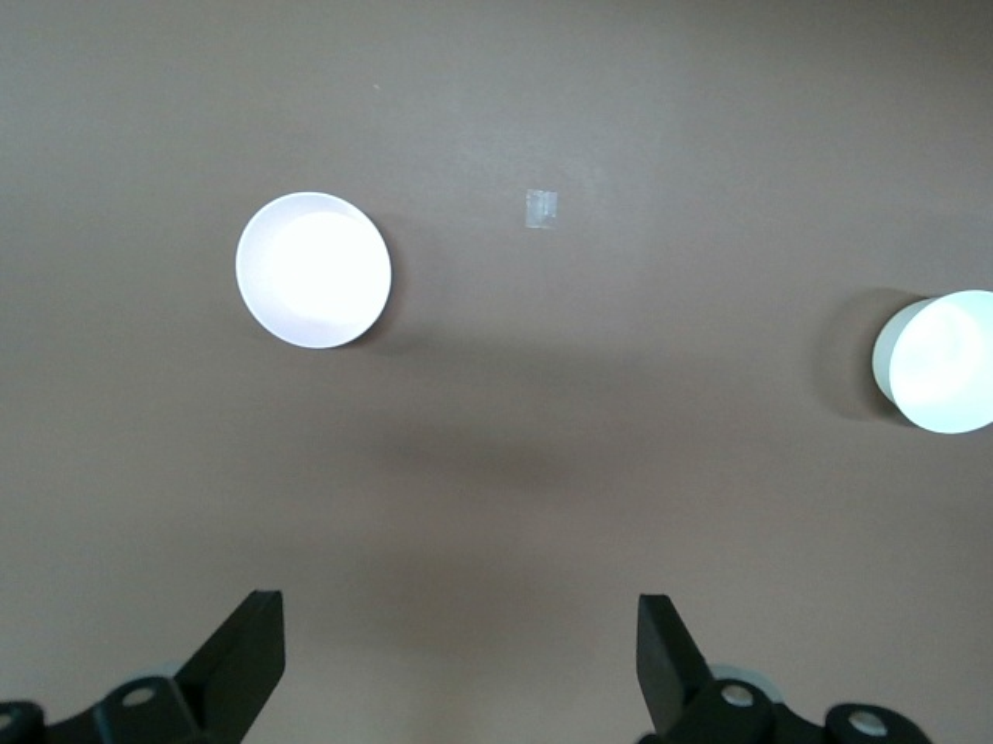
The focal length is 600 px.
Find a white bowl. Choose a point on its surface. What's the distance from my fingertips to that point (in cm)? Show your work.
Where the fingertips would meet: at (463, 605), depth: about 16.4 cm
White bowl: at (312, 262), depth: about 50.1 cm
Forward = object depth - fingertip depth = 50.1 - 16.4 = 33.7 cm
Right of the fingertips: about -14.7 cm
Down from the fingertips: about -15.9 cm
Straight-line distance = sqrt(forward^2 + right^2 + down^2) = sqrt(33.7^2 + (-14.7)^2 + (-15.9)^2) = 40.1 cm
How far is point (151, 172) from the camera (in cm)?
49.0
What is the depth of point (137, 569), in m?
0.575
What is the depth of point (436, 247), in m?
0.505
